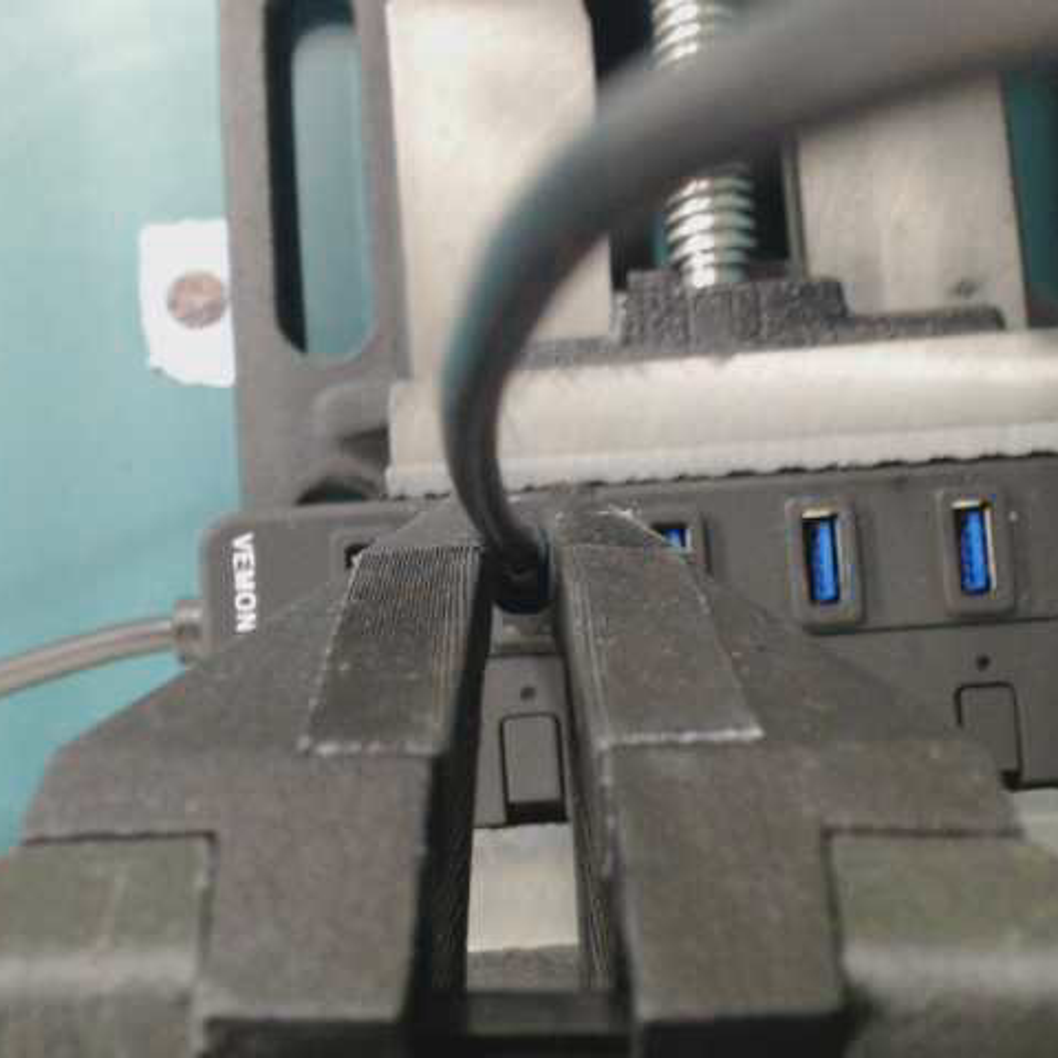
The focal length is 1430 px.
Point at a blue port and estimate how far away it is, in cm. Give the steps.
Location: (818, 527)
Opposite edges: (818, 513), (827, 605)
Apparent span = √((827 − 818)² + (605 − 513)²) = 92 px
Real span ≈ 1.3 cm
Distance = focal length × real span ÷ apparent span = 1430 × 1.3 ÷ 92 = 20.2 cm
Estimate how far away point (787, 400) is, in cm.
20.0
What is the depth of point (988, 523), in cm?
19.7
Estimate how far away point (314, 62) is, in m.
0.263
